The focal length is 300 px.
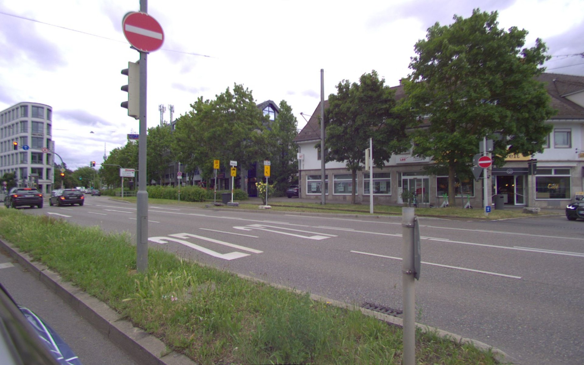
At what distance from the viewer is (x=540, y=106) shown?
16.9 meters

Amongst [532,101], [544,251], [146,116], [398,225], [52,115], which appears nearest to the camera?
[146,116]

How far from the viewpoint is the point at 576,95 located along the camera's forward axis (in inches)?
987

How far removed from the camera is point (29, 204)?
874 inches

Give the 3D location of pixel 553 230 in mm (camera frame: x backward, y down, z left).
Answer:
(-10770, 1695, -9436)

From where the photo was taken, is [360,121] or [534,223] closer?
[534,223]

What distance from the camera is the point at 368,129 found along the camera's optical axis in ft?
67.7

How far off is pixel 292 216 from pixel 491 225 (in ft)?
29.5

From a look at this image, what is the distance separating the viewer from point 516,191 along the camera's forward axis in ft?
95.4

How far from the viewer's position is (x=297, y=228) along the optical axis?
11.0 metres

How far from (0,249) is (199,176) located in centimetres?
5002

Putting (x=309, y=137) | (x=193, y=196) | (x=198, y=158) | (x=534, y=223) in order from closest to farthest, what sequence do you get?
(x=534, y=223), (x=193, y=196), (x=309, y=137), (x=198, y=158)

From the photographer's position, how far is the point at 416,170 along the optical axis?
87.5ft

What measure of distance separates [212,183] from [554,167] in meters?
44.7

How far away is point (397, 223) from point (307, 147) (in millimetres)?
21410

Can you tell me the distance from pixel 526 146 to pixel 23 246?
853 inches

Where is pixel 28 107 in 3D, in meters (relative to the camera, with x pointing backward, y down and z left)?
(-68.48, -16.15, 58.55)

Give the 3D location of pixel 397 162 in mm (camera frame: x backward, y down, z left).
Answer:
(-27514, -1642, -9967)

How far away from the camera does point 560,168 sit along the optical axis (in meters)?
23.5

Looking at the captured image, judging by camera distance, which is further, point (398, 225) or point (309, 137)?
point (309, 137)

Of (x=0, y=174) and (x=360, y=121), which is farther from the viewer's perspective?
(x=0, y=174)

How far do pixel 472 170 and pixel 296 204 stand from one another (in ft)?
46.1

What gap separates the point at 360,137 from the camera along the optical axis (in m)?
21.0
